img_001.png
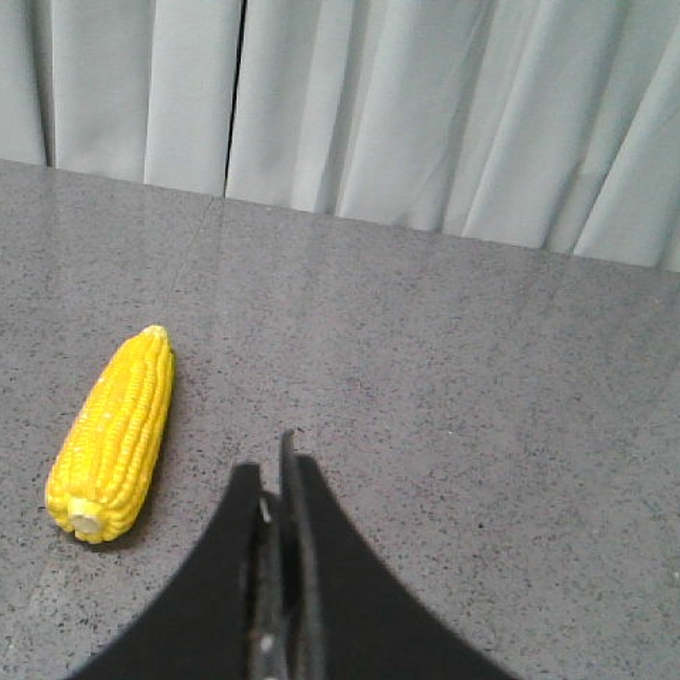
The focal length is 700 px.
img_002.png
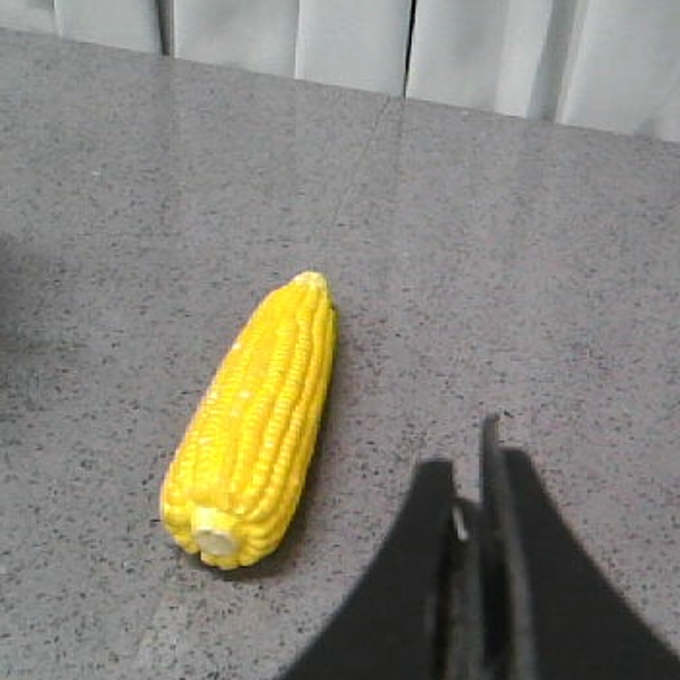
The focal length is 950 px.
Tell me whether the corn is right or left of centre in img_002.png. left
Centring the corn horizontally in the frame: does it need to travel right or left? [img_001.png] right
